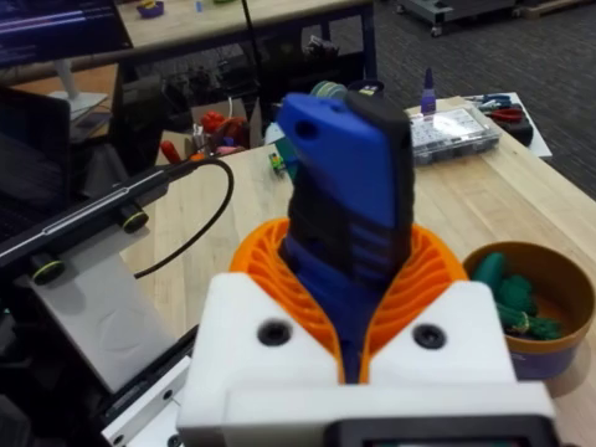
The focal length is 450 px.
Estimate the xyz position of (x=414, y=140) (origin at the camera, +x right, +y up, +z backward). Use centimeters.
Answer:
(21.8, 15.5, -83.6)

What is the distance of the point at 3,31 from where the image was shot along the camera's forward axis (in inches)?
52.35

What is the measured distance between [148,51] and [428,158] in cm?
146.0

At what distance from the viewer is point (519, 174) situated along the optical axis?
76.3 centimetres

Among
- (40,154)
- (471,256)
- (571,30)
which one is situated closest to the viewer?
(471,256)

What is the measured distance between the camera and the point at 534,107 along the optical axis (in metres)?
2.387

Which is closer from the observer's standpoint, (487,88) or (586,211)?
(586,211)

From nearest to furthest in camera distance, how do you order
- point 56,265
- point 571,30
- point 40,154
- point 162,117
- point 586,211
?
1. point 56,265
2. point 586,211
3. point 40,154
4. point 162,117
5. point 571,30

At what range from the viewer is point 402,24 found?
12.353 ft

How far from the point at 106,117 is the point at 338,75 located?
1158 mm

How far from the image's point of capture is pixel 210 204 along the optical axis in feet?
2.813

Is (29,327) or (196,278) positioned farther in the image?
(196,278)

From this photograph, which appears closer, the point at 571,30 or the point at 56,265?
the point at 56,265

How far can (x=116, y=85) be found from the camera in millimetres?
1607

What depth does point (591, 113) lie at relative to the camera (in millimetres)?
2253

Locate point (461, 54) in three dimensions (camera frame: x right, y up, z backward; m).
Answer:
(1.146, 1.194, -3.088)

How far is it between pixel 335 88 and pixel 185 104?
1.505 m

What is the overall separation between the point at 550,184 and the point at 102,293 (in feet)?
2.262

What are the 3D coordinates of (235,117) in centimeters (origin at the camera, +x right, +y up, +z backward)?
(-17.5, 30.0, -129.8)

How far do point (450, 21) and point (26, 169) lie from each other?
3510mm

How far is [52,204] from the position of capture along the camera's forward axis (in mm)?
882

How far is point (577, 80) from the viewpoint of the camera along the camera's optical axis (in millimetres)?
2547

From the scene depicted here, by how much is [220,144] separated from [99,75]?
710 millimetres
